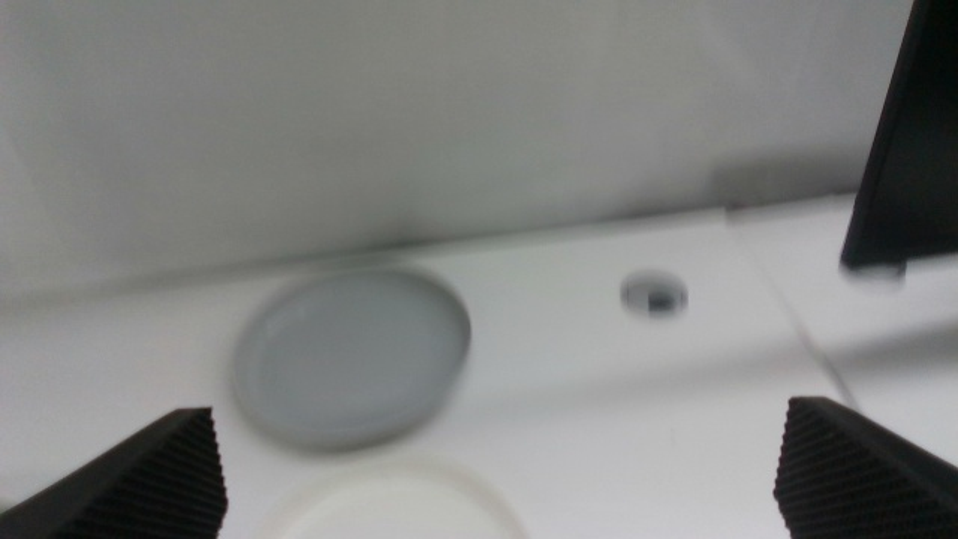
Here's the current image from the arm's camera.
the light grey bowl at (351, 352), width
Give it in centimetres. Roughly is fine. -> 18 cm
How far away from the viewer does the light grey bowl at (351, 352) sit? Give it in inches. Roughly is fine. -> 21 in
